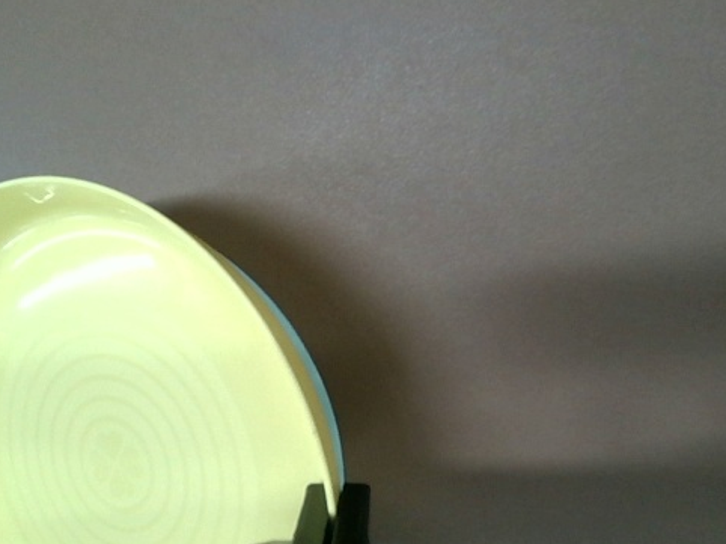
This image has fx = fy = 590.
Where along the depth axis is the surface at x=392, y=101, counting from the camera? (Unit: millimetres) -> About 178 millimetres
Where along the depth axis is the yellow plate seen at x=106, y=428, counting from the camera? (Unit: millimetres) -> About 203 millimetres
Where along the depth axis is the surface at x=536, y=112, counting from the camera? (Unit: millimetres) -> About 164 millimetres
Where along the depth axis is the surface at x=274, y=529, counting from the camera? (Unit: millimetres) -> About 176 millimetres
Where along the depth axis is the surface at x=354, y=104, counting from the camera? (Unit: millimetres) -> About 182 millimetres
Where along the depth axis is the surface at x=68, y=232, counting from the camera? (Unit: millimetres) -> About 195 millimetres
